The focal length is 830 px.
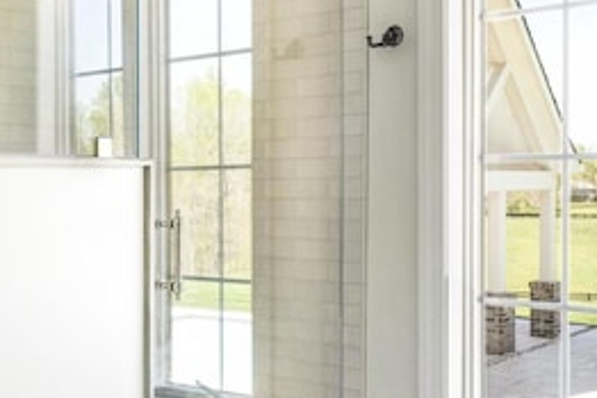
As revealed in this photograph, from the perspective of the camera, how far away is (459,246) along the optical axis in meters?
2.62

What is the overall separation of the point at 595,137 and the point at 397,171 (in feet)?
1.98

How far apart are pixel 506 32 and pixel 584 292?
82cm

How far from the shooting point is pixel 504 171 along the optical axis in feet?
8.55

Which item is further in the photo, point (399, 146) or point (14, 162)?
point (399, 146)

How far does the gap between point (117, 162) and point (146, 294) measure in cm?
37

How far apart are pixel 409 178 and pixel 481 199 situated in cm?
23

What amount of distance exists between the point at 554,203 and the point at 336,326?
0.81m

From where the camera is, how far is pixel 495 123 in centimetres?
262

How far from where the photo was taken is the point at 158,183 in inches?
89.7

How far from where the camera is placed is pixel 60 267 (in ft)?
6.58

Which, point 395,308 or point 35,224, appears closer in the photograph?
point 35,224

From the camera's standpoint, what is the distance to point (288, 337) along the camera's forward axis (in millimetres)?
2678

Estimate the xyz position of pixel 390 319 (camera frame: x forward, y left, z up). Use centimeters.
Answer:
(271, -29, -39)

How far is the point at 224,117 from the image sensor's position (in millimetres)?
2508

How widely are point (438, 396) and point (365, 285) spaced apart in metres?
0.42

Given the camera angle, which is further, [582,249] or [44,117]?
[582,249]

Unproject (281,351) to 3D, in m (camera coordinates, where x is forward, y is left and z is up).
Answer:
(2.66, 0.06, -0.49)

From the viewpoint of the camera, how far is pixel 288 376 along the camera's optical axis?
2.67m

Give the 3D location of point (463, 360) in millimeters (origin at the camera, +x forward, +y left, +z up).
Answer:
(2636, -513, -505)

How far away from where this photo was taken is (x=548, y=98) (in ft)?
8.24
